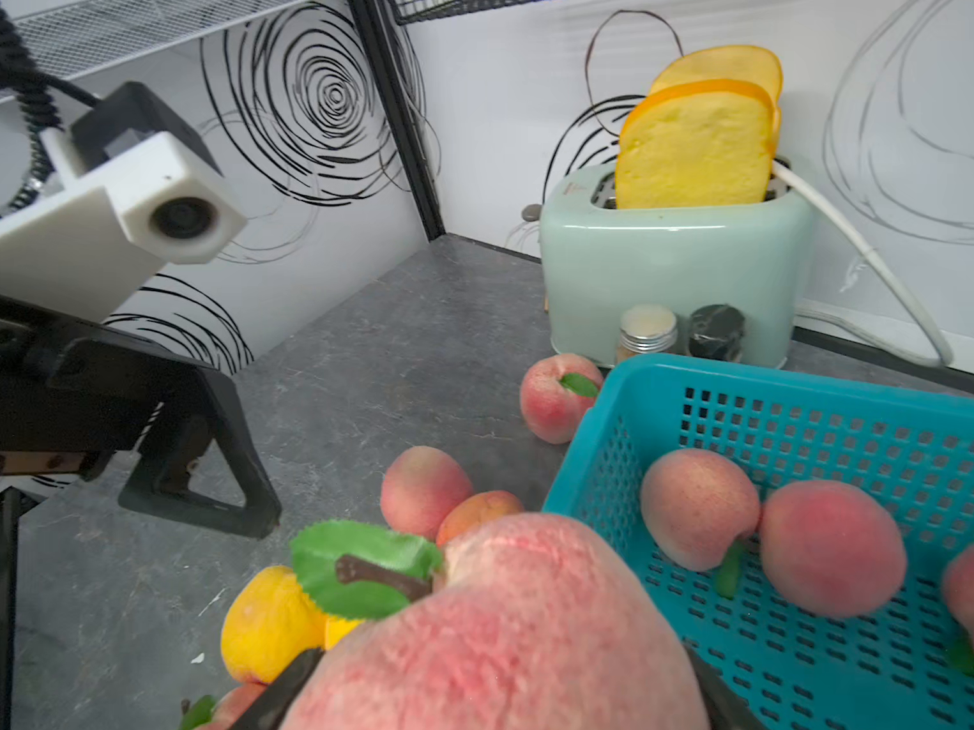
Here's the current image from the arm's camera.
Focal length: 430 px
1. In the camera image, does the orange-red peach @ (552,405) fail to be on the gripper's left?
yes
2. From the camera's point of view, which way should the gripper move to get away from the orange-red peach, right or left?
left
